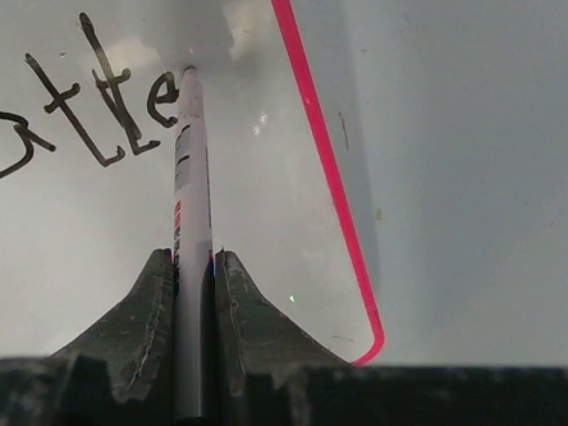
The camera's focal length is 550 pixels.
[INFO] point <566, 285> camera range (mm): 350
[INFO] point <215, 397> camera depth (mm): 105
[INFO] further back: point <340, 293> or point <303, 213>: point <340, 293>
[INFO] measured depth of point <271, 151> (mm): 222
